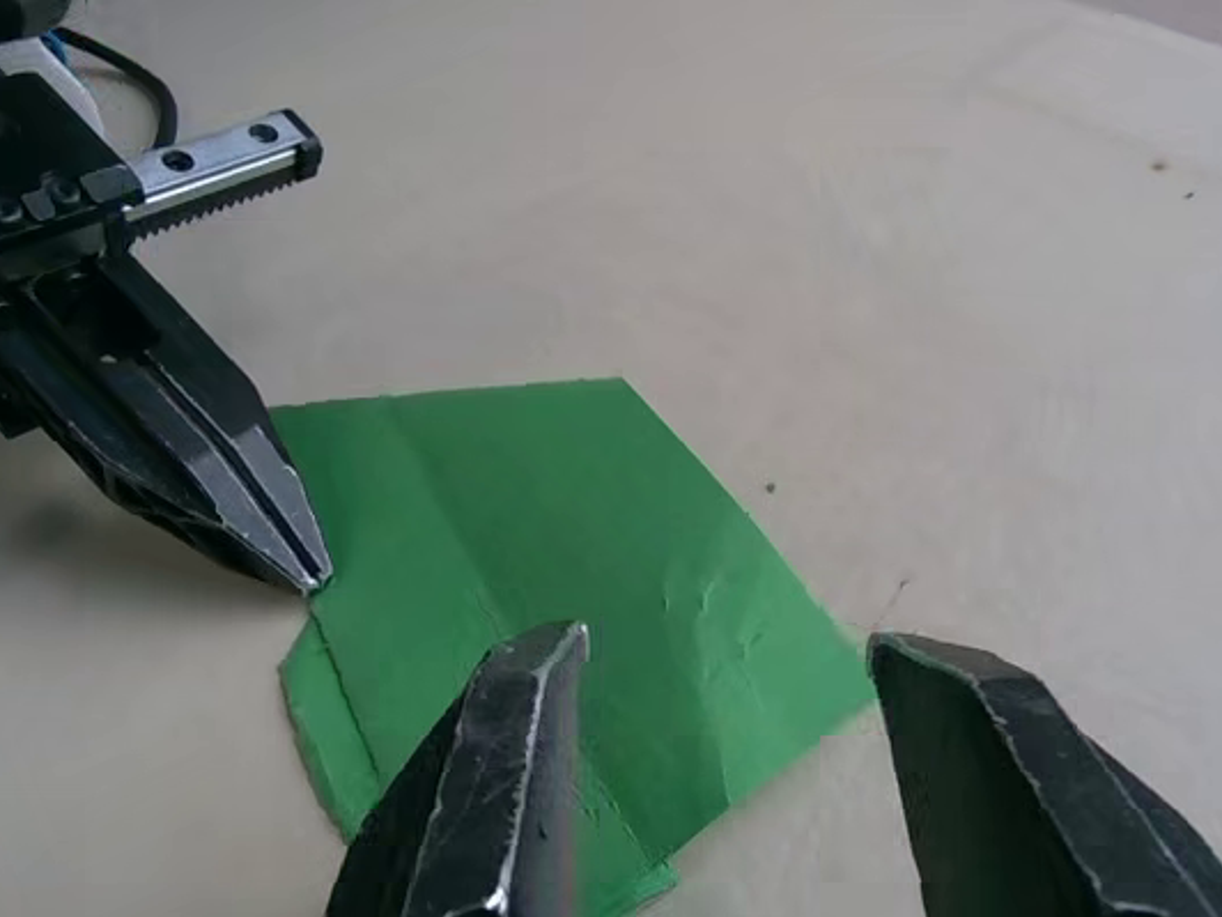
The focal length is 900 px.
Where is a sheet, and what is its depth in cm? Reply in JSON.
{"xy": [731, 658], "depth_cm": 15.8}
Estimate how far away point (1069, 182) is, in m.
0.206
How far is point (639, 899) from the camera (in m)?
0.137
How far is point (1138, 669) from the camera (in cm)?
14.3
